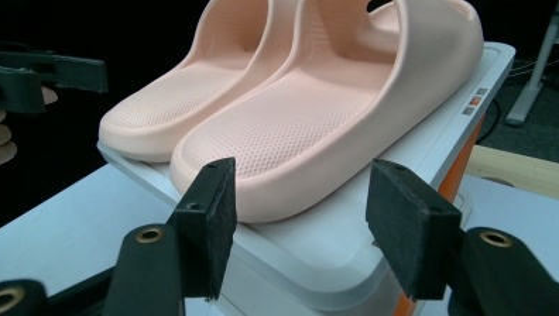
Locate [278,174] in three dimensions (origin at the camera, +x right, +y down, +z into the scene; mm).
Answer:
(0, 7, 132)

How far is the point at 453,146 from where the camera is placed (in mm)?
162

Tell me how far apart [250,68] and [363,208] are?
5.34 inches

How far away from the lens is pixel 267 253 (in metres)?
0.129

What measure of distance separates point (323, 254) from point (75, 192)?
52.2cm

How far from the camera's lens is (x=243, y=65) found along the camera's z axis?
10.54 inches

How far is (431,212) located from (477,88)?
0.577 feet

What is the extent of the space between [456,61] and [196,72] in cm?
18.7

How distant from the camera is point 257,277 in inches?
12.21

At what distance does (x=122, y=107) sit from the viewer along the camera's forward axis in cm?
20.4

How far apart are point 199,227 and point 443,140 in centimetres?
14.8

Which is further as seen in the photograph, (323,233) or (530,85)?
(530,85)

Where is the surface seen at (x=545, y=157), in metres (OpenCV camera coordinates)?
(1.099, -0.003, 1.286)

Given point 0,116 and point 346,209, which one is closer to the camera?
point 346,209

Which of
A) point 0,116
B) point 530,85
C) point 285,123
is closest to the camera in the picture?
point 285,123

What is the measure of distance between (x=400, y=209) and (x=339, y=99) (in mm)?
103

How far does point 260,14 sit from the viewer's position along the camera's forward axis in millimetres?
279

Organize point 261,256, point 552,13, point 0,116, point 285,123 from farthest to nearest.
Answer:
point 552,13 → point 0,116 → point 285,123 → point 261,256

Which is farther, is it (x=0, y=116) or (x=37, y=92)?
(x=0, y=116)

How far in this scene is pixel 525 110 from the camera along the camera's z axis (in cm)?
148.9

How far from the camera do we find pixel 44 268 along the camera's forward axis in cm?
38.1

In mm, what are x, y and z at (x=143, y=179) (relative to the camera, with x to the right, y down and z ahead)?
(-87, 14, 193)

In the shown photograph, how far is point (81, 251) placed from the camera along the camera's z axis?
393 millimetres
